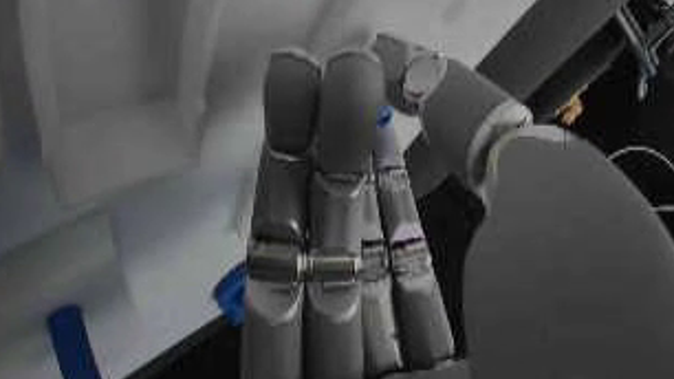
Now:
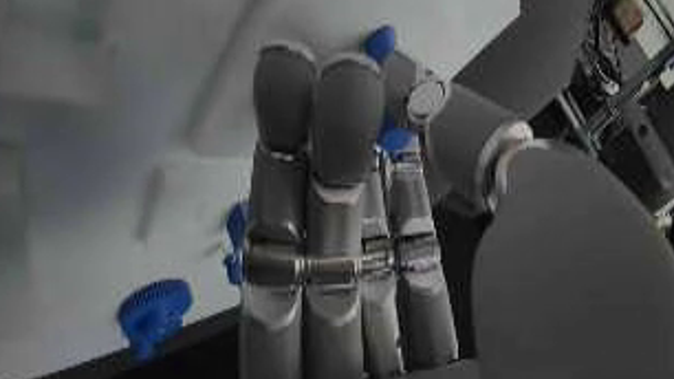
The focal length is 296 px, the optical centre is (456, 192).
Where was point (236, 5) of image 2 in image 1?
[309, 10]
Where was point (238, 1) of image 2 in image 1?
[310, 6]
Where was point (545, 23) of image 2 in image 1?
out of view
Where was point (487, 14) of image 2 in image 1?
out of view
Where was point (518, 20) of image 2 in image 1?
out of view
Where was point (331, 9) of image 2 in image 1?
out of view
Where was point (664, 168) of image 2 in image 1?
out of view
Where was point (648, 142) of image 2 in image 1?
out of view
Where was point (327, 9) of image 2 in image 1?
out of view
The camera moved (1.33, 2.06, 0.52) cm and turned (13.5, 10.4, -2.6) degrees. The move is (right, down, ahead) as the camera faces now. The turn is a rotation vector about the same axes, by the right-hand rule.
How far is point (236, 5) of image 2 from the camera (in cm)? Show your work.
In image 1: (309, 10)
Lens distortion: too large to triangulate
Depth ≈ 7.6 cm
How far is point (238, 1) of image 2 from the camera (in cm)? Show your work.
In image 1: (310, 6)
Lens distortion: too large to triangulate
Depth ≈ 7.6 cm
